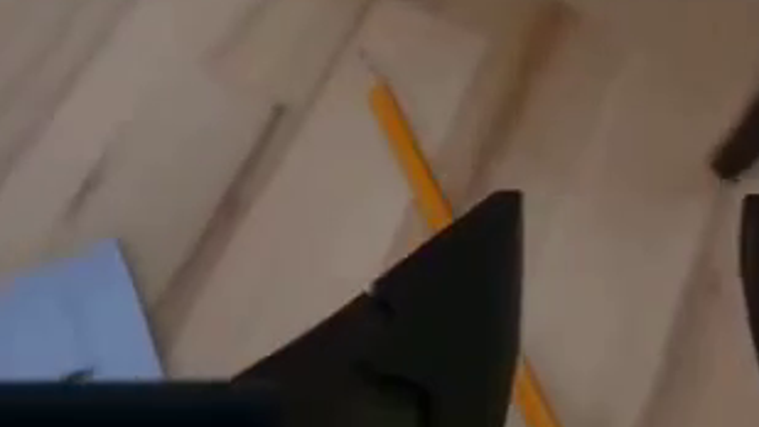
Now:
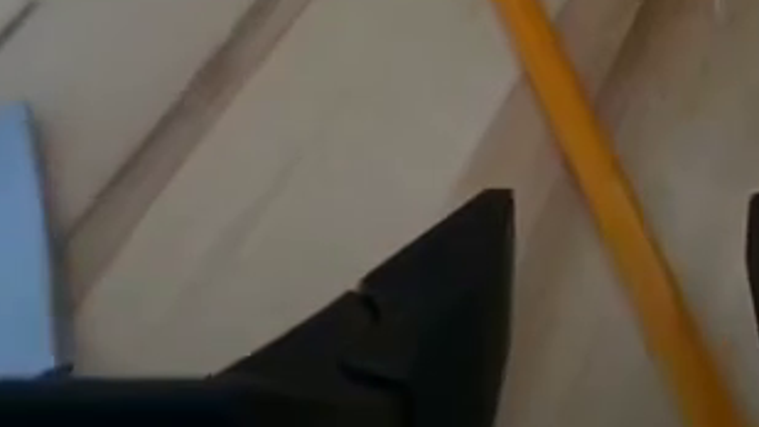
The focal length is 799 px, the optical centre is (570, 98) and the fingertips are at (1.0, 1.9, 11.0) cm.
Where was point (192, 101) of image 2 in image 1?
[218, 225]
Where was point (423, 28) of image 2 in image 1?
[353, 172]
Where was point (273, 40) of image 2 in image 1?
[263, 183]
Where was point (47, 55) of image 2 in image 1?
[120, 200]
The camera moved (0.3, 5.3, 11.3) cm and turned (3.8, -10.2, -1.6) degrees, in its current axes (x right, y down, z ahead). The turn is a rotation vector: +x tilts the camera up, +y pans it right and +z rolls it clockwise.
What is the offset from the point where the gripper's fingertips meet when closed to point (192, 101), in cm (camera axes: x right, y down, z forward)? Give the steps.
Match in image 1: (218, 225)
Lens distortion: small
Without the rotation = (218, 225) rotated by (-3.8, 10.2, 1.6) degrees = (370, 263)
Parallax in x = 370 - 192 = 178 px
Pixels from centre = 370 - 570 = -200 px
Depth = (focal length * move right - pixels from centre * move ahead) / parallax = (799 * 0.3 - (-200) * 11.3) / 178 = (239.7 - (-2260)) / 178 = 2499.7 / 178 = 14.0 cm
Right of the camera = (x - centre x) * depth / focal length = (192 - 570) * 14.0 / 799 = -6.6 cm
Down from the camera = (y - centre y) * depth / focal length = (101 - 98) * 14.0 / 799 = 0.1 cm
Offset = (right, down, depth) - fingertips = (-6.6, 0.1, 14.0) - (1.0, 1.9, 11.0) = (-7.6, -1.8, 3.0) cm
Between the fingers? no
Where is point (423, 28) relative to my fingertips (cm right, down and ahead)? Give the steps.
Match in image 1: (353, 172)
Lens distortion: small
Without the rotation = (353, 172) rotated by (-3.8, 10.2, 1.6) degrees = (496, 219)
Parallax in y = 219 - 28 = 191 px
Pixels from centre = 219 - 98 = 121 px
Depth = (focal length * move down - pixels from centre * move ahead) / parallax = (799 * 5.3 - 121 * 11.3) / 191 = (4234.7 - 1367.3) / 191 = 2867.4 / 191 = 15.0 cm
Right of the camera = (x - centre x) * depth / focal length = (423 - 570) * 15.0 / 799 = -2.8 cm
Down from the camera = (y - centre y) * depth / focal length = (28 - 98) * 15.0 / 799 = -1.3 cm
Offset = (right, down, depth) - fingertips = (-2.8, -1.3, 15.0) - (1.0, 1.9, 11.0) = (-3.8, -3.2, 4.0) cm
Between the fingers? no
